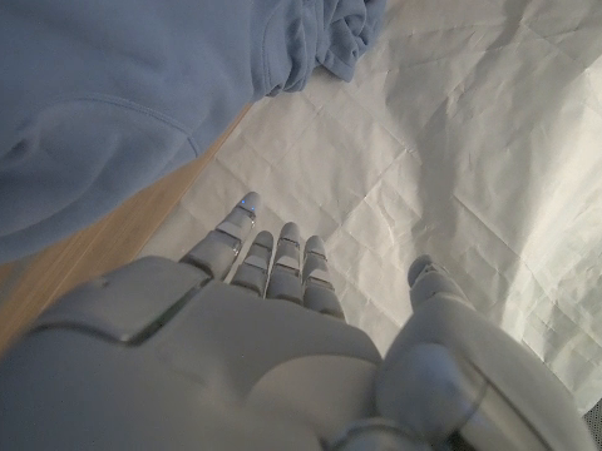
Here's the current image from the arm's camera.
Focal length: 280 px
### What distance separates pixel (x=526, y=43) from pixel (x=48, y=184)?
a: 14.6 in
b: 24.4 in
b

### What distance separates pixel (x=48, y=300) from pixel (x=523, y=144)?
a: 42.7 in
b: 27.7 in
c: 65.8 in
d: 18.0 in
b

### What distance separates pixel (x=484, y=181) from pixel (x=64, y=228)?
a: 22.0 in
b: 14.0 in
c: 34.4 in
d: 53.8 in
a

